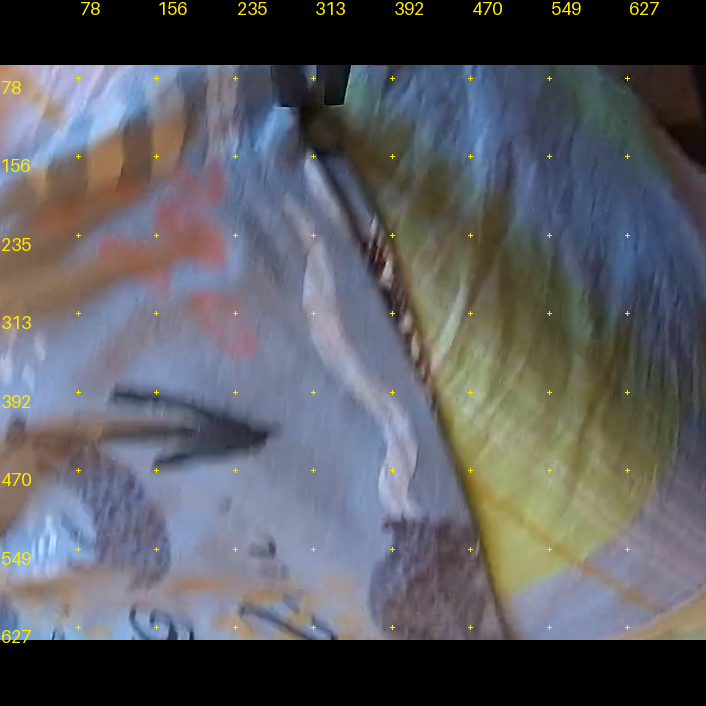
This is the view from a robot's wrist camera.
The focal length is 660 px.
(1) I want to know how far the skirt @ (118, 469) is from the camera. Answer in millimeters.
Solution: 212
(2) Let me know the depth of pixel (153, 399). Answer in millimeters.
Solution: 190
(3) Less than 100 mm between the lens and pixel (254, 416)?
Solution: No
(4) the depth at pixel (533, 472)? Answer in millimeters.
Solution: 199
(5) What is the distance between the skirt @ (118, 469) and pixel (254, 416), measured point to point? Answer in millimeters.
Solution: 59
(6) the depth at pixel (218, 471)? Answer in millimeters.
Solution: 204
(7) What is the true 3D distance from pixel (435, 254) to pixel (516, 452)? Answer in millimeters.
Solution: 65
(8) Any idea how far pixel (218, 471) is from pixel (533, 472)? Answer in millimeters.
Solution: 97
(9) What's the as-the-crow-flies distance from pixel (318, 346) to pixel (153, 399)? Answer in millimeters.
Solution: 53
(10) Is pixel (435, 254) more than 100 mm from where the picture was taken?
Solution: Yes
